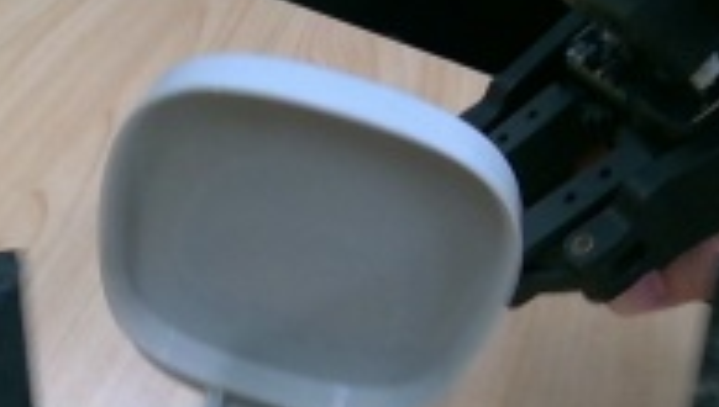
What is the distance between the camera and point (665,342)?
0.365 m.
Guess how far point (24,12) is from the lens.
0.420 m.
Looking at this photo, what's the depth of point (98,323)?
0.296 m.
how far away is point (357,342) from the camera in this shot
0.160 m.
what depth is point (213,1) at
0.469 m.
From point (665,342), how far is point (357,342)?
0.247 m.
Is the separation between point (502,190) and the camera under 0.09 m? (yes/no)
No.
